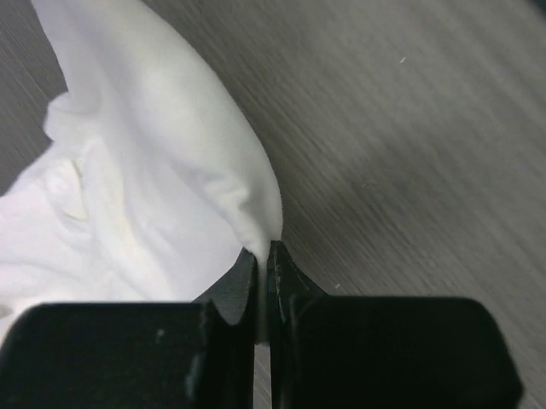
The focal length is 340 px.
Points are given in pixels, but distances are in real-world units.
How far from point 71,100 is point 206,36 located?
11.2 centimetres

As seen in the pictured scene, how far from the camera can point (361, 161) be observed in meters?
0.203

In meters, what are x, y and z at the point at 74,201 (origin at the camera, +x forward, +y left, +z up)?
(0.275, 0.165, 0.004)

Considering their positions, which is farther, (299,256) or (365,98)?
(299,256)

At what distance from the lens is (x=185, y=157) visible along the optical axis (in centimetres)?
13.5

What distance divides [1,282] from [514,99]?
425 millimetres

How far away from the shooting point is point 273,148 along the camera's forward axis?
0.732 ft

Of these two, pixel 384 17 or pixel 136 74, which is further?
pixel 384 17

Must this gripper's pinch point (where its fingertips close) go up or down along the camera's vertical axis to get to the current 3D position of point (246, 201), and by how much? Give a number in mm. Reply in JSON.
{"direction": "up", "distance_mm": 20}

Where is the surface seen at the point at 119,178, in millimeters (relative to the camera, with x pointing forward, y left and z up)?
(250, 116, 21)

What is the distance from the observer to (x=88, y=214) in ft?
0.881

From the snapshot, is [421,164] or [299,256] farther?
[299,256]

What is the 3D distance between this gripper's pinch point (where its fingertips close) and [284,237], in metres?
0.082

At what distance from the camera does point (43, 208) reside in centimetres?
28.8

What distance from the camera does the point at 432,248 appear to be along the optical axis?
196 mm

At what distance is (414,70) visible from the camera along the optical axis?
185 mm

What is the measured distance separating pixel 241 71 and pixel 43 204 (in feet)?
0.689

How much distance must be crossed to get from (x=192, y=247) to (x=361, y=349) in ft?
0.674

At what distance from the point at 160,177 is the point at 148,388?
210mm

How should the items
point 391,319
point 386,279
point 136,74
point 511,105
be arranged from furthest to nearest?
point 386,279, point 511,105, point 136,74, point 391,319

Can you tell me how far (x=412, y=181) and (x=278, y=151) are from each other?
0.085 metres

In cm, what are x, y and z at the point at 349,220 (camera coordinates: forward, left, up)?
(21.2, -4.8, -0.9)

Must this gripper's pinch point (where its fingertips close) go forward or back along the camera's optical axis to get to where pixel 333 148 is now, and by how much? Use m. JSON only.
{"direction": "forward", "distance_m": 0.059}

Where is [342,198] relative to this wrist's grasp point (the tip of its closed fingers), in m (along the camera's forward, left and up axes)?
(0.062, -0.047, 0.023)

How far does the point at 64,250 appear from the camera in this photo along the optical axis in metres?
0.286

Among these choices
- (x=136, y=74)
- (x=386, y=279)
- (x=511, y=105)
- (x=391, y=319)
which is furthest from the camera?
(x=386, y=279)

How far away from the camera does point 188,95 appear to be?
0.129 metres
